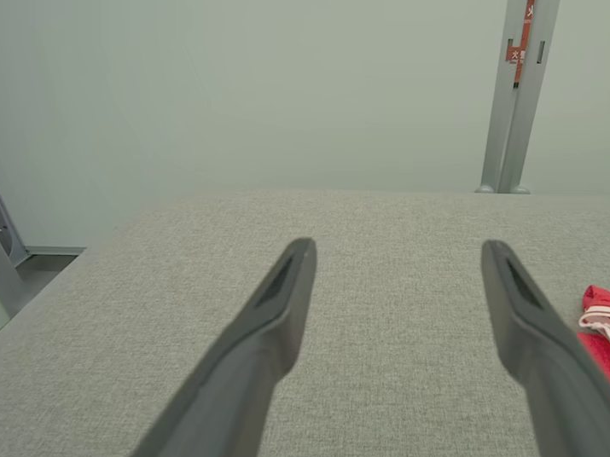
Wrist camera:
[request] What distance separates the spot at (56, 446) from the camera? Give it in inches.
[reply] roughly 9.8 inches
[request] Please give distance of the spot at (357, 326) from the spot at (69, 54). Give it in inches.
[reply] roughly 30.0 inches
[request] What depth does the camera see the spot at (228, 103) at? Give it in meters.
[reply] roughly 0.784 meters
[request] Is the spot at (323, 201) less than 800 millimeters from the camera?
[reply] yes
